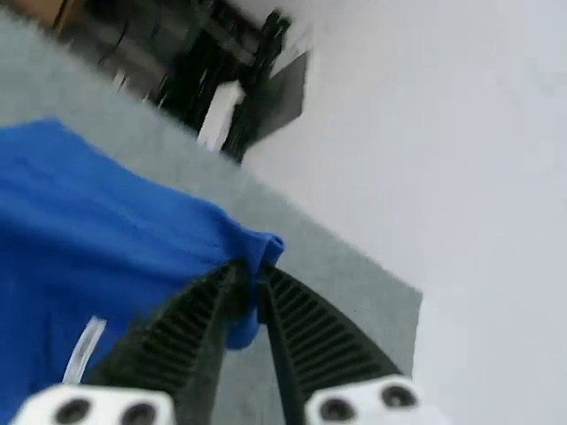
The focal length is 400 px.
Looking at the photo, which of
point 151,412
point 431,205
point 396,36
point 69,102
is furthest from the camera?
point 396,36

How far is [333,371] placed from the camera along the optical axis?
0.09m

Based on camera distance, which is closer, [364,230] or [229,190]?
[229,190]

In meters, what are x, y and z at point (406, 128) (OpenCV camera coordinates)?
(0.208, -0.127, 0.657)

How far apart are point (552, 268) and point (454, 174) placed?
0.18 m

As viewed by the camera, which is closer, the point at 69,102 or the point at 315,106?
the point at 69,102

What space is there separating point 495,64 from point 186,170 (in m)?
0.49

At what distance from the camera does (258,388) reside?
32.9 cm

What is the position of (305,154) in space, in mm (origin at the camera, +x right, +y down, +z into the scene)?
(54, -106, 813)

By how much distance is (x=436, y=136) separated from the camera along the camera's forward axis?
0.61 metres

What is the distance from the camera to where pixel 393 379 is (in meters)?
0.08

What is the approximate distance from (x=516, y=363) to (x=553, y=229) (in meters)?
0.15

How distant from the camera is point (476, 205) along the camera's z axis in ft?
1.68

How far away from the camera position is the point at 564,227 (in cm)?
42.6

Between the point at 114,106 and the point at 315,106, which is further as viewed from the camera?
the point at 315,106

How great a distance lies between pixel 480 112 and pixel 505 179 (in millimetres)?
122

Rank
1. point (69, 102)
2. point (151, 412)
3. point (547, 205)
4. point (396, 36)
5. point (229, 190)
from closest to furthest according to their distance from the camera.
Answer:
point (151, 412) < point (69, 102) < point (229, 190) < point (547, 205) < point (396, 36)

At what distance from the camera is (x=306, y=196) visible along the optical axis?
75.7cm

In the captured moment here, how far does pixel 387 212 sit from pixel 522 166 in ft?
0.60

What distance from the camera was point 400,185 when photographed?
611 mm

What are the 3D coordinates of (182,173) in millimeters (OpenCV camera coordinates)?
(-85, -29, 355)

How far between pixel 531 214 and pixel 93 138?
45.8 cm

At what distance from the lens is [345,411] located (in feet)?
0.25
